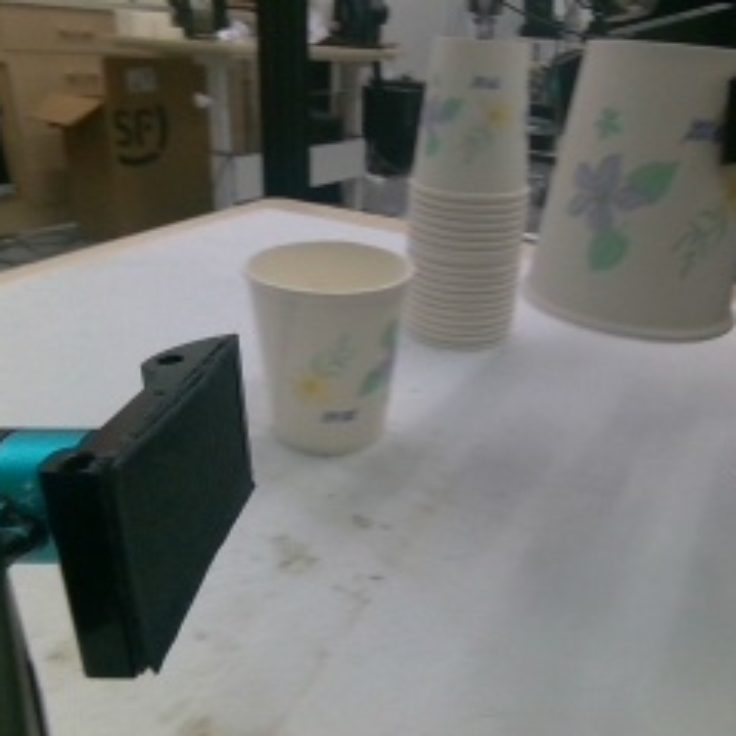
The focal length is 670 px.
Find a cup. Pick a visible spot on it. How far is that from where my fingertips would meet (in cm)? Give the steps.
Where the fingertips would meet: pixel (499, 404), depth ≈ 11.2 cm
Cup: pixel (323, 369), depth ≈ 27.4 cm
Ahead = object depth - fingertip depth = 27.4 - 11.2 = 16.2 cm
Right of the fingertips ≈ -5.7 cm
Down from the fingertips ≈ -0.5 cm
Distance = √(ahead² + right² + down²) = √(16.2² + (-5.7)² + (-0.5)²) = 17.2 cm
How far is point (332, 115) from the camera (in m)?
2.88
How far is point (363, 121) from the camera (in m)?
3.11
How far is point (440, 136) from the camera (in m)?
0.37
